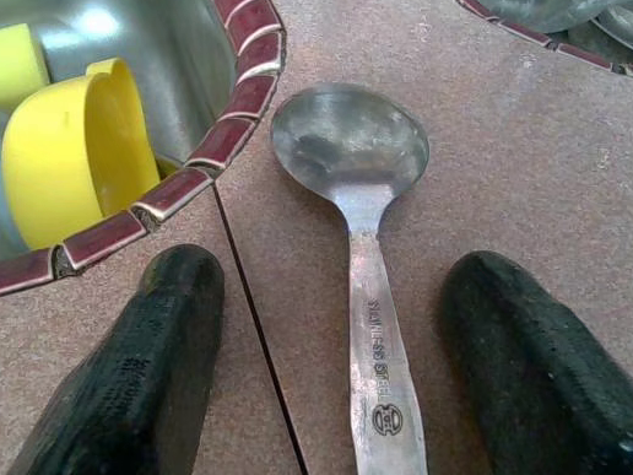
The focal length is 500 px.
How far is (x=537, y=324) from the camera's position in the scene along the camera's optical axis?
7.5 cm

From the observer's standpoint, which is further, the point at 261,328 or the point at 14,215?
the point at 14,215

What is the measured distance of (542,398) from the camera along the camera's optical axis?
6.6 cm

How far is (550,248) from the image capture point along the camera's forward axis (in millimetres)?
118

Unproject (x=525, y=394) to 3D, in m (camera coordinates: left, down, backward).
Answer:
(-0.030, 0.022, -0.071)

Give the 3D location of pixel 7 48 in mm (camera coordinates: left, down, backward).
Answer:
(222, -136, -346)

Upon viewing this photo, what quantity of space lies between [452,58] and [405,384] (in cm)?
10.7

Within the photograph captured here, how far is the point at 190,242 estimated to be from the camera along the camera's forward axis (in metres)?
0.114

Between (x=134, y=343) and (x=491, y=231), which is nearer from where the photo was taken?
(x=134, y=343)

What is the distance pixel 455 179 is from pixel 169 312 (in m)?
0.082

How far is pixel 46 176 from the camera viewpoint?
19.9cm

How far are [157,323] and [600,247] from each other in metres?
0.102

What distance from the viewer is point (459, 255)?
115 millimetres

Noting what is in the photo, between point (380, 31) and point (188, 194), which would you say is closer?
point (188, 194)

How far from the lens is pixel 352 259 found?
4.19 inches

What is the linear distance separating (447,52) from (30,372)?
0.471 ft

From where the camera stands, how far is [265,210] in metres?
0.120

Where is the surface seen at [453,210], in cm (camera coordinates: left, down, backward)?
(-3.3, -0.7, -12.3)

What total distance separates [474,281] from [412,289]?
0.052 ft

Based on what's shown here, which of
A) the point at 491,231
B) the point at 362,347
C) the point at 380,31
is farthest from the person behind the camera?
the point at 380,31

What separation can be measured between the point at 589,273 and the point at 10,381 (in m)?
0.126

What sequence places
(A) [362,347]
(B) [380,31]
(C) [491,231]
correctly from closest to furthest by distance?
(A) [362,347] < (C) [491,231] < (B) [380,31]

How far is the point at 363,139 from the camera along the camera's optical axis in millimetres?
129
